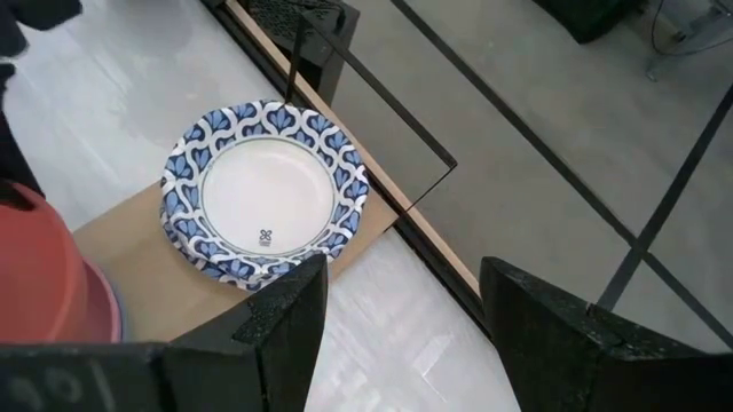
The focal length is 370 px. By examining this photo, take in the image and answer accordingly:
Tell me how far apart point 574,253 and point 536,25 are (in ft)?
4.621

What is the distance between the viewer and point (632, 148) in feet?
6.597

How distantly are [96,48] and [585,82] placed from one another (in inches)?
92.03

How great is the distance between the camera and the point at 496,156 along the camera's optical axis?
170.8cm

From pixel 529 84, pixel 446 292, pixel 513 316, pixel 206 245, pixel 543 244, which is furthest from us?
pixel 529 84

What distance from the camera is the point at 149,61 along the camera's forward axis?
18.60 inches

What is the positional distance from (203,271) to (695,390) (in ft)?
1.114

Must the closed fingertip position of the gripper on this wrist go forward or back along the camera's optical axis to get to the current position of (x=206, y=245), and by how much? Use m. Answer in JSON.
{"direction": "forward", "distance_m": 0.195}

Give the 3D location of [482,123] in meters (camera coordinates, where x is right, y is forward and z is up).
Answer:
(0.525, 1.764, 0.402)

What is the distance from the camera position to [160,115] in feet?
1.475

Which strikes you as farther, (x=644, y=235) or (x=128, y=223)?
(x=644, y=235)

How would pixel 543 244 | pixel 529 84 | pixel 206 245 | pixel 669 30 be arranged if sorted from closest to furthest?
pixel 206 245, pixel 543 244, pixel 529 84, pixel 669 30

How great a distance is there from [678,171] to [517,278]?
260.1 centimetres

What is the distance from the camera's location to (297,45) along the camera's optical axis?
1.249 ft

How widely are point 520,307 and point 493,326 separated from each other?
0.055ft

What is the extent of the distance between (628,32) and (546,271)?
6.397ft

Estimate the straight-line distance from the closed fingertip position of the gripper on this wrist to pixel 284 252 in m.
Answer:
0.265

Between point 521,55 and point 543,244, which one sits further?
point 521,55

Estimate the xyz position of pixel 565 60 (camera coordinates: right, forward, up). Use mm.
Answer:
(1122, 2134, 858)

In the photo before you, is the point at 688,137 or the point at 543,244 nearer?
the point at 543,244

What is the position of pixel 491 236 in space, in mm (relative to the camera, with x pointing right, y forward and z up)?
(494, 1533, -124)

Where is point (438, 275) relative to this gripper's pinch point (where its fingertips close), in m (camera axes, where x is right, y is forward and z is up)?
(0.073, 0.368, -0.070)

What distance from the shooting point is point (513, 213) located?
161.0cm

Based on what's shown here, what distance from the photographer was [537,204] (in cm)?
166.7

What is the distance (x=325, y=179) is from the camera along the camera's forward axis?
39.4 cm

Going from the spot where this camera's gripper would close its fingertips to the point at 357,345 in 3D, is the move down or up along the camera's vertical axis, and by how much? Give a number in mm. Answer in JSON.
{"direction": "down", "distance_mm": 139}

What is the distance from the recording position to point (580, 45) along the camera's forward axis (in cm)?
222.9
